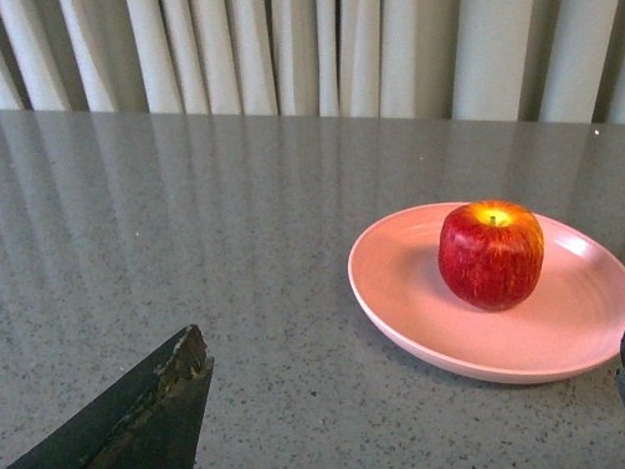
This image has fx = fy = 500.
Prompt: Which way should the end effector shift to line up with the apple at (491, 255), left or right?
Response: In the photo, the apple at (491, 255) is found to the right of the gripper.

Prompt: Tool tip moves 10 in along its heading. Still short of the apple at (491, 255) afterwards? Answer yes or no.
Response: no

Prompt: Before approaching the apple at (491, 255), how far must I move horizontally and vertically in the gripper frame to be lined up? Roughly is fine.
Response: Aligning the claw with the apple at (491, 255) in the tool frame takes 7 cm right and 10 cm down.

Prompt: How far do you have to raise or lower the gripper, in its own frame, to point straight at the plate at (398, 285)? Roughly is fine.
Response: The gripper's vertical error to the plate at (398, 285), expressed in its own frame, is 15 cm down.

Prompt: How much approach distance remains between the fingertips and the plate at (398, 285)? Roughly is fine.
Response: Counting only the direction the gripper points, the plate at (398, 285) is ahead of the jaw tips by 21 cm.

